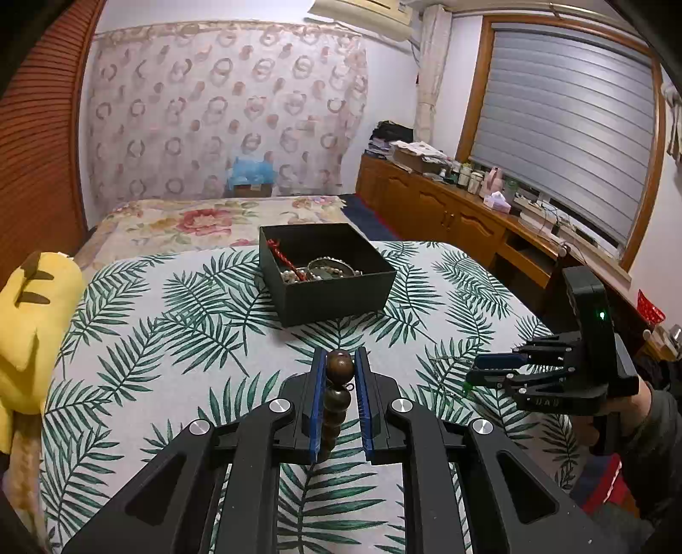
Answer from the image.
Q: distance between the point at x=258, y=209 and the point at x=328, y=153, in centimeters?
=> ~112.6 cm
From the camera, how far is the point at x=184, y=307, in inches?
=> ~10.0 in
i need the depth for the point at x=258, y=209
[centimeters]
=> ~123.6 cm
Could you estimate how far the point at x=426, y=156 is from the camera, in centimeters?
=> ~157.1 cm
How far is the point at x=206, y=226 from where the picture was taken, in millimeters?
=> ~1010 mm
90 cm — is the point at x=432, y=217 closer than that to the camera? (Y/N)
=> N
